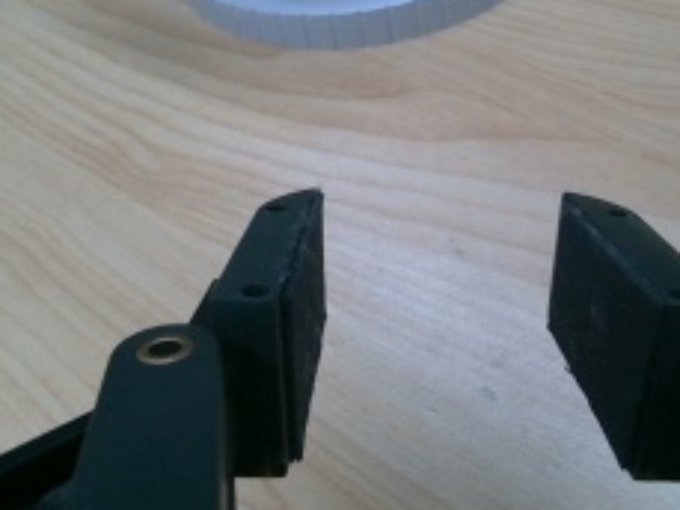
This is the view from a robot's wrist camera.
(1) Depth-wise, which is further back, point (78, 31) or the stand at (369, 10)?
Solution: Point (78, 31) is more distant.
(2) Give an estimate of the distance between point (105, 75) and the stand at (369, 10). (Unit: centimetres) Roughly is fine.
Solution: 10 centimetres or so.
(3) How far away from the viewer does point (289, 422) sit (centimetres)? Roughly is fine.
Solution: Point (289, 422) sits about 8 centimetres away.
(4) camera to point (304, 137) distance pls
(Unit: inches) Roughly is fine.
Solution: It's 8 inches away.
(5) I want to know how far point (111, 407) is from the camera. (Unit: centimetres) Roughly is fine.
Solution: Roughly 6 centimetres.
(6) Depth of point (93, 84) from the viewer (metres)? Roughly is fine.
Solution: Maybe 0.25 metres.
